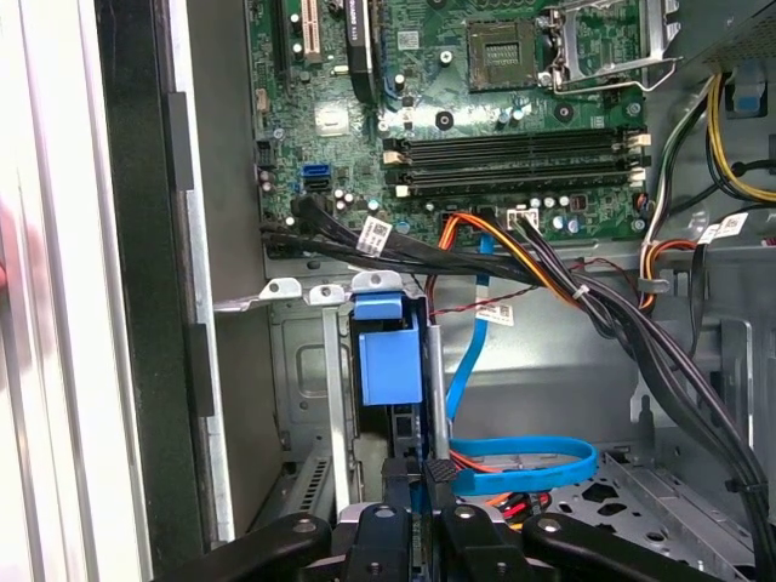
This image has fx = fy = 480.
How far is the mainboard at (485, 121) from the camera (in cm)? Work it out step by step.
True size ~ 24.5 cm
Edges: (255, 121), (643, 121)
Size in the image = 643 - 255 = 388 px
Distance = focal length * true size / size in the image = 480 * 24.5 / 388 = 30.3 cm
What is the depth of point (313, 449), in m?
0.33
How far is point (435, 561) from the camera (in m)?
0.12
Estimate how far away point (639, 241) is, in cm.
31.1
